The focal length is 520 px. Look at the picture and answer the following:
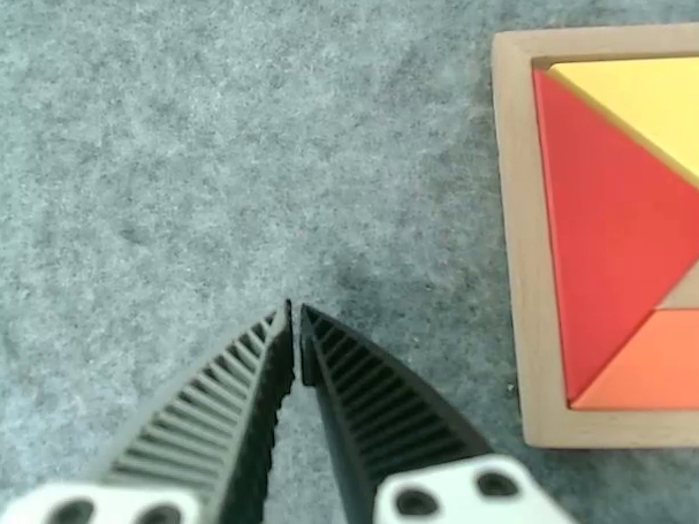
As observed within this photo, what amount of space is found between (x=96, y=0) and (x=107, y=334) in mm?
115

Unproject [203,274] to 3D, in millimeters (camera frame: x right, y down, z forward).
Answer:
(-44, 4, 155)

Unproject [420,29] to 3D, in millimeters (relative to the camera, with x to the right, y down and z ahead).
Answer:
(22, -73, 164)

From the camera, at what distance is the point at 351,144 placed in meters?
0.159

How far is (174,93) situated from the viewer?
165 millimetres

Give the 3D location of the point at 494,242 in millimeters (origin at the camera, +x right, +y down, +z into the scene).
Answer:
(41, -6, 149)

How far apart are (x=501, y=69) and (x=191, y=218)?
0.100 m

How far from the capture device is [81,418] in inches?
5.85

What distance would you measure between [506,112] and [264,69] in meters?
0.075

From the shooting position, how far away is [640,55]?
0.469ft

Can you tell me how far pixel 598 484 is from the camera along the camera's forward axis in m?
0.138

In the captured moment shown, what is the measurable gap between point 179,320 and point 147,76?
0.261 feet

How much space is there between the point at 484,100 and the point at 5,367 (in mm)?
163

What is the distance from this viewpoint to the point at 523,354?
13.2 centimetres

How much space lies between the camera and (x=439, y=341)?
147mm

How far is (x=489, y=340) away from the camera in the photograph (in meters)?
0.146

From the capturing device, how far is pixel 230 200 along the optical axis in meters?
0.159

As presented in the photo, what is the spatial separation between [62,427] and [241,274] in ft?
0.216
